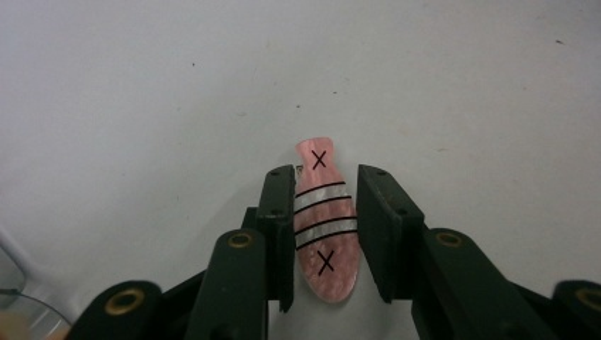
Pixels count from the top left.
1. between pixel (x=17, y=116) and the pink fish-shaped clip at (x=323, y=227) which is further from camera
pixel (x=17, y=116)
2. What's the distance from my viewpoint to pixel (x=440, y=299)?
about 5.7 cm
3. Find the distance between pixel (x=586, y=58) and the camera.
about 14.2 cm
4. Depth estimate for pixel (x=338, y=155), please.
about 12.3 cm
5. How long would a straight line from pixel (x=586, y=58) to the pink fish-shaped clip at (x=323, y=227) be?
about 15.3 cm
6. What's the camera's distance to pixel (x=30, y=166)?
about 13.0 cm
